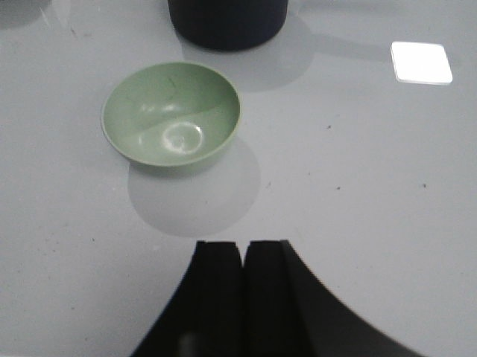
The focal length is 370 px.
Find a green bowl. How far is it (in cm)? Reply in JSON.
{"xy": [171, 115], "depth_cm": 42.5}
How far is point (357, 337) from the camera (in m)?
0.072
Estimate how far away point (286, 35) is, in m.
0.498
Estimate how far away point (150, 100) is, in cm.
41.9
